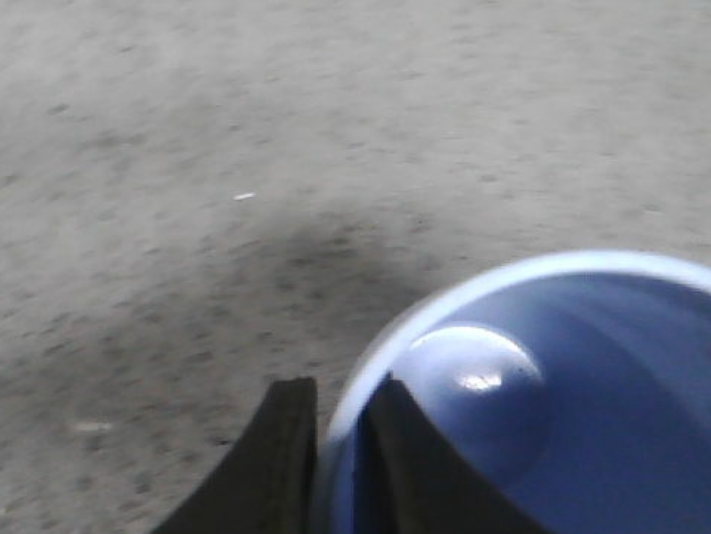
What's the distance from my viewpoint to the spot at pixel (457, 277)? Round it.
about 24 centimetres
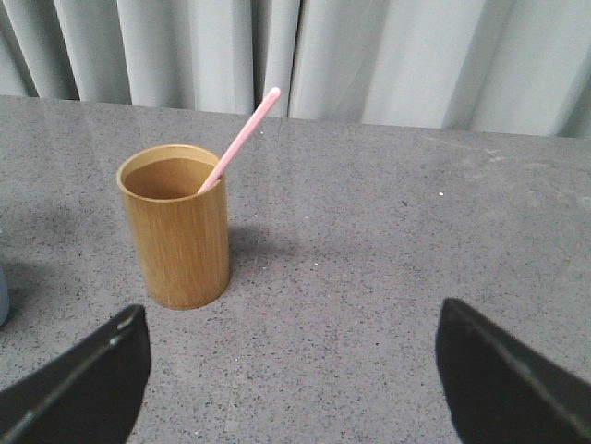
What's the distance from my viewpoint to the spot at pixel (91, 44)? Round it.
about 67 centimetres
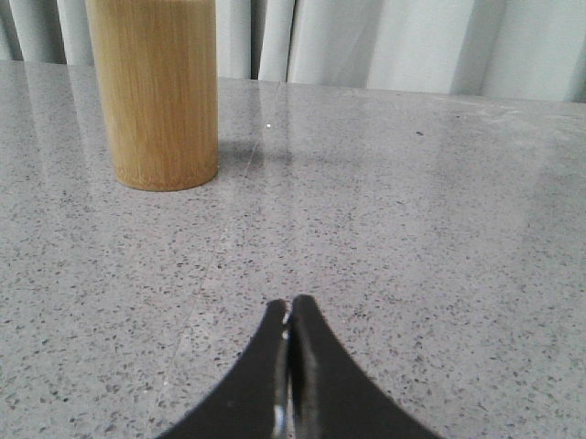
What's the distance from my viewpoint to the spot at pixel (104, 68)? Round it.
about 29 centimetres
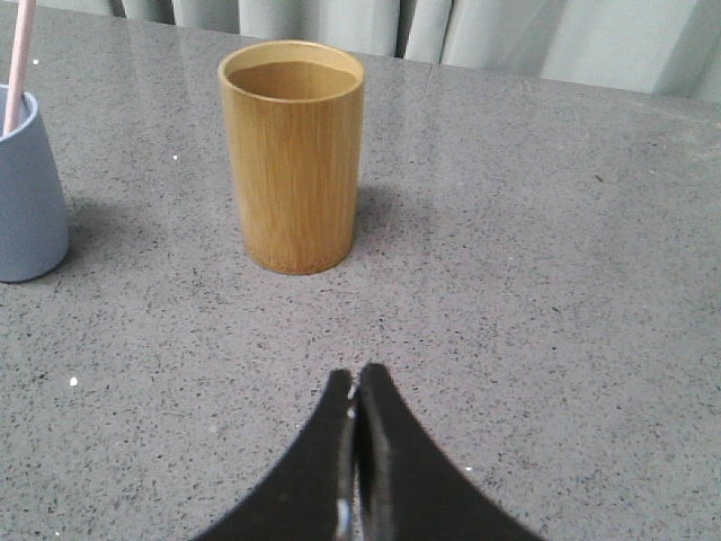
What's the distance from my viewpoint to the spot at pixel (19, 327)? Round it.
about 33 centimetres
